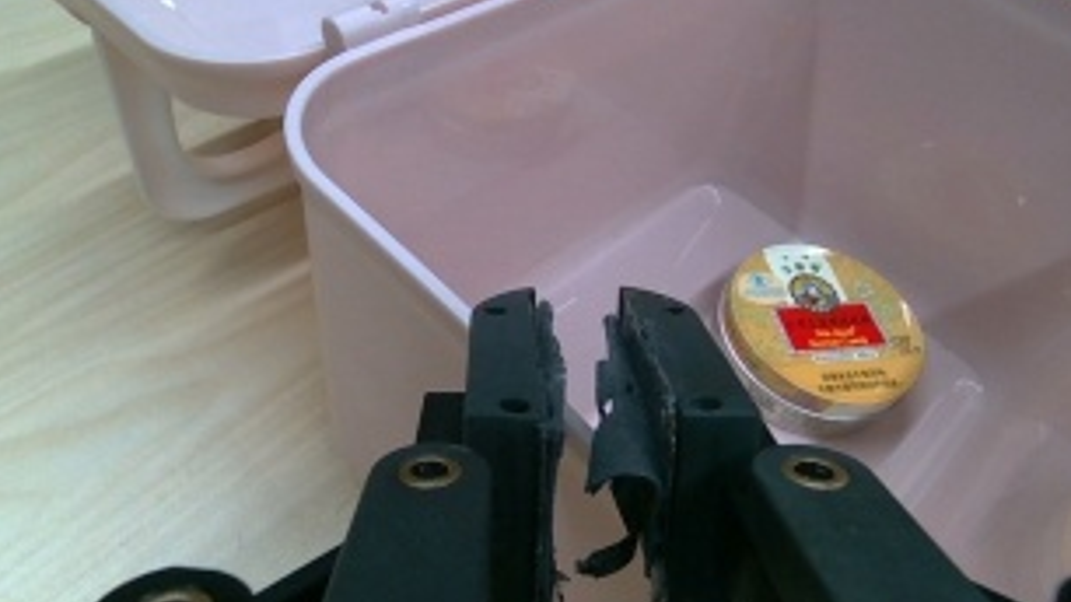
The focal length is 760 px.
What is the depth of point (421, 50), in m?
0.17
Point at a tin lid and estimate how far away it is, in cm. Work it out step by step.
Pixel: (827, 344)
Opposite edges: (735, 273), (909, 390)
Span in pixels = √((909 − 735)² + (390 − 273)²) = 210 px
Physical span ≈ 6.8 cm
Depth = focal length × physical span ÷ span in pixels = 760 × 6.8 ÷ 210 = 24.6 cm
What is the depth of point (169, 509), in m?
0.22
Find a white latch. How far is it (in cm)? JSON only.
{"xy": [369, 22], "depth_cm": 15.5}
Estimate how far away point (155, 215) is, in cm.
28.0
